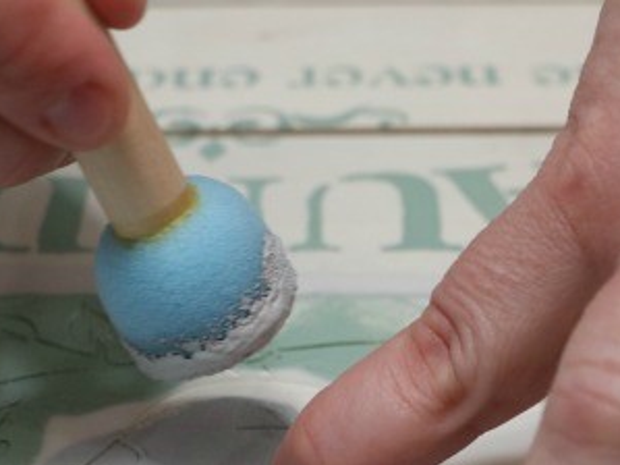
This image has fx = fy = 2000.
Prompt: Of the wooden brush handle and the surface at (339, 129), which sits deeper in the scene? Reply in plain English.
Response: It's the surface at (339, 129).

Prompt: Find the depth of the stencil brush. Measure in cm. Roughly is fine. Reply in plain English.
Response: I'd estimate 34 cm.

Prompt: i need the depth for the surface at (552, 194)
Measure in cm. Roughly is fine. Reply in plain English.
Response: It's 34 cm away.

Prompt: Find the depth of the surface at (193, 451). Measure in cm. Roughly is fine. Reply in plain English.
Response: Somewhere near 37 cm.

